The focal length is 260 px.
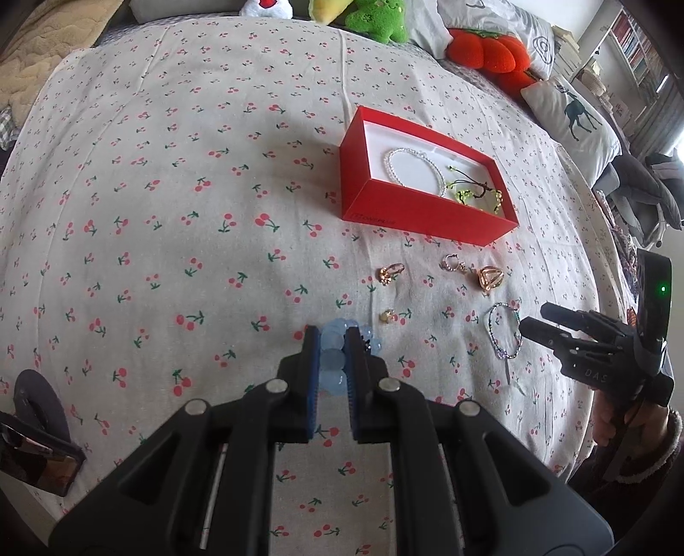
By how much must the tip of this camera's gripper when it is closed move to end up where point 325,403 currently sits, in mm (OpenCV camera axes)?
(-3, 51, 23)

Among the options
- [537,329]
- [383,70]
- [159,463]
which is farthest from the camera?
[383,70]

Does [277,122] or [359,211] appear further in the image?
[277,122]

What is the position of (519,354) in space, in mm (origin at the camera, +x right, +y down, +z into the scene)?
(198, 89, 213)

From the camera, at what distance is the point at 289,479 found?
0.409 ft

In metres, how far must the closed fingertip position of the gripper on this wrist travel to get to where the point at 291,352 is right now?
0.046

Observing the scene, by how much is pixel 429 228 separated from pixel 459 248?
0.050m

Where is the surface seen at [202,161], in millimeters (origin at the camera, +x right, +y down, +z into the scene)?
(-113, -96, 199)

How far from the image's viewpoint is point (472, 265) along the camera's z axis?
0.814 feet

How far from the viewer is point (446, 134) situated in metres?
0.335

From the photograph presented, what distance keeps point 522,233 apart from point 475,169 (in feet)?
0.434

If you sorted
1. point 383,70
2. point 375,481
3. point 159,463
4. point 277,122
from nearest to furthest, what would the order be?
1. point 159,463
2. point 375,481
3. point 277,122
4. point 383,70

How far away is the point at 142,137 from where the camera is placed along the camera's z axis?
194 mm

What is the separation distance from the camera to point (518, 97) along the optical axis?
0.579 meters

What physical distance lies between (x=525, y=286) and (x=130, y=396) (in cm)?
39.7

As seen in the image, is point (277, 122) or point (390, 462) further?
point (277, 122)

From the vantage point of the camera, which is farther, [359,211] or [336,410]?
[359,211]

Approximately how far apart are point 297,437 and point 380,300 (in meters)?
0.144

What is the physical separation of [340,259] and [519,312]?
0.710 ft

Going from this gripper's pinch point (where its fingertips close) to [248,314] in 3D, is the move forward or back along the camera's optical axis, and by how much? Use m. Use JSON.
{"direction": "forward", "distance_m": 0.033}

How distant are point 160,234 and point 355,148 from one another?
0.169 m

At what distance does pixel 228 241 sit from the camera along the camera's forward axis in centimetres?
17.7

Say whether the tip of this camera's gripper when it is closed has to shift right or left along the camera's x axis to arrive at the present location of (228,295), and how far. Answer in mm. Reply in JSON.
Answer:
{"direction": "left", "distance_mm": 67}

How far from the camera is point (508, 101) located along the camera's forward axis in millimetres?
549

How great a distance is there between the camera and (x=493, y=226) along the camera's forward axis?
0.226 meters

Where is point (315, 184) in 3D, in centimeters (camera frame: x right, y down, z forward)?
(-1.4, -7.4, 22.2)

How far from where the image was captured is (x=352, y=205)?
202 mm
